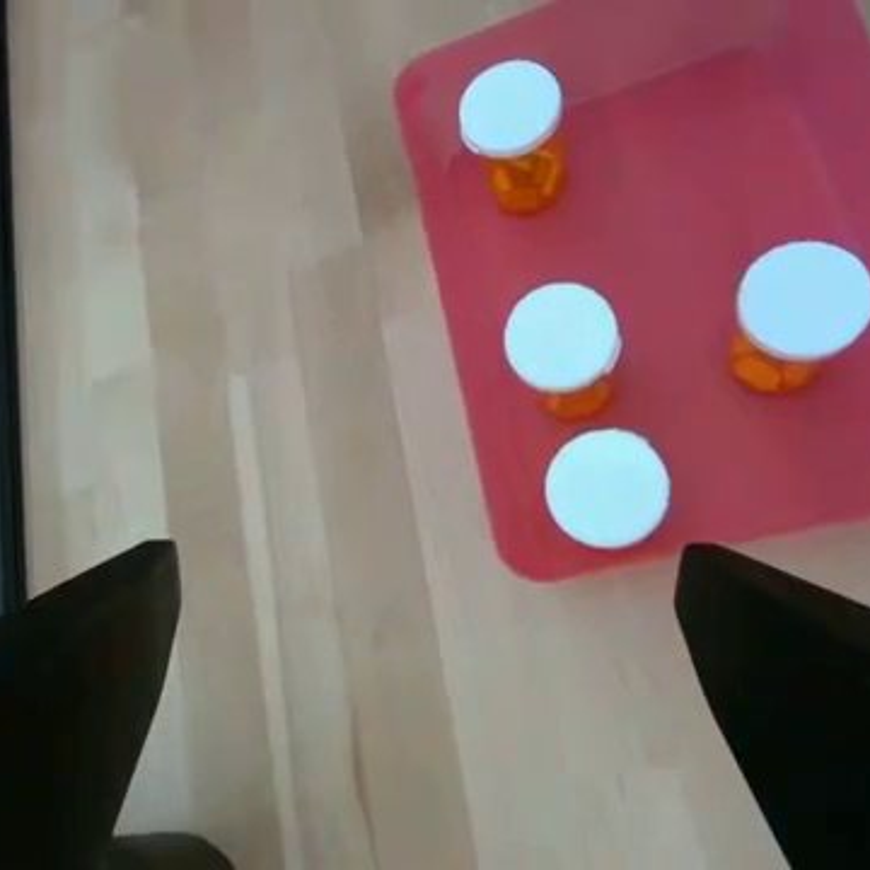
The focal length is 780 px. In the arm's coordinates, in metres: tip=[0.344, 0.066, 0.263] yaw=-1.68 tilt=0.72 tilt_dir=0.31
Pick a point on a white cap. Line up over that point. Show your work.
White cap: at (810, 291)
Spot straight below the gripper: (559, 648)
Error right in the picture ≈ 0.107 m
Error up in the picture ≈ 0.124 m
Picture right, in the arm's axes = (cos(yaw), sin(yaw)) = (cos(-1.68), sin(-1.68)) = (-0.109, -0.994)
Picture up, in the arm's axes = (-sin(yaw), cos(yaw)) = (0.994, -0.109)
Move = error right * picture right + error up * picture up = 0.107 * (-0.109, -0.994) + 0.124 * (0.994, -0.109) = (0.112, -0.120) m
New position = tip + move = (0.344, 0.066) + (0.112, -0.120) = (0.456, -0.054) m
Length of the move = sqrt(0.112^2 + (-0.120)^2) = 0.164 m
Lined up to begin with (within 0.02 m)? 0.164 >= 0.02, so no
